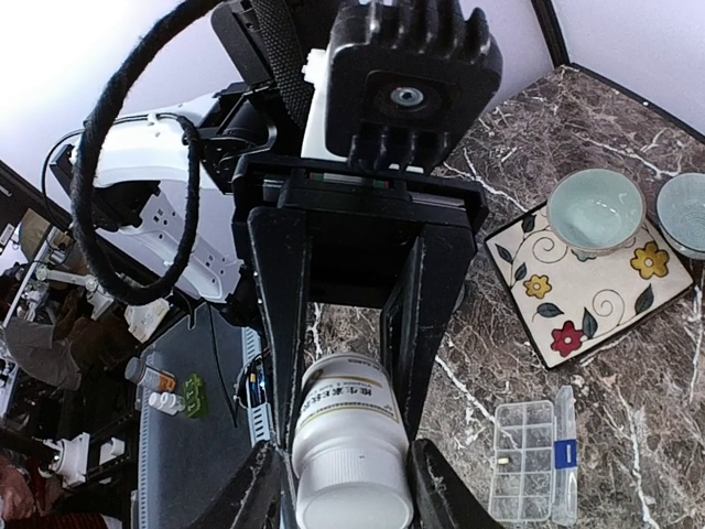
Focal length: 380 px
| jaw tips to the floral tile at (576,300) forward along the gripper's axis | 26 cm |
| fingertips to the cap at (354,487) | 2 cm |
| Wrist-cam up/down from the gripper axis toward the white bottle at (350,443) | Up |
| L/R of the floral tile at (576,300) w.r.t. gripper | Right |
